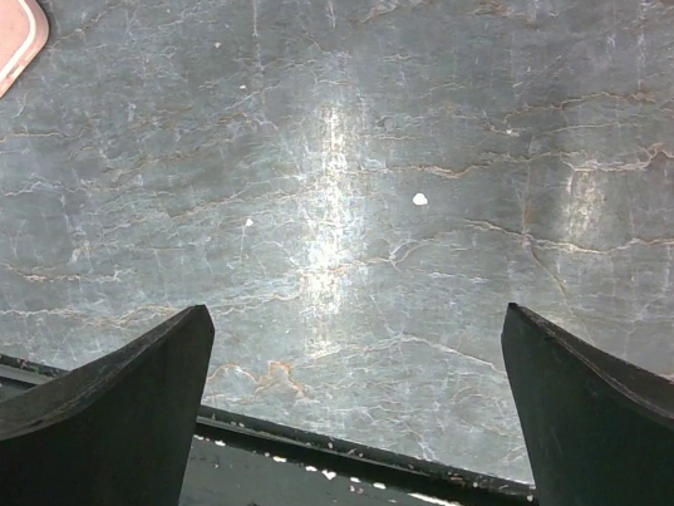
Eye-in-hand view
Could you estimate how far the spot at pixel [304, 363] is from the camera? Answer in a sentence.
The spot at pixel [304, 363] has a depth from the camera of 0.322 meters.

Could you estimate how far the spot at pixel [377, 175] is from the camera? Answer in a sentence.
The spot at pixel [377, 175] has a depth from the camera of 0.283 meters.

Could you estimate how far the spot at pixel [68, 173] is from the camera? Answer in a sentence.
The spot at pixel [68, 173] has a depth from the camera of 0.343 meters.

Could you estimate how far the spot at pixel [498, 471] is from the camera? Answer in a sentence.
The spot at pixel [498, 471] has a depth from the camera of 0.300 meters.

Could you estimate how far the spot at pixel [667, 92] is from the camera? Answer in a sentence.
The spot at pixel [667, 92] has a depth from the camera of 0.233 meters.

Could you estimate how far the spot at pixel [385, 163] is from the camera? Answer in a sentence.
The spot at pixel [385, 163] has a depth from the camera of 0.280 meters.

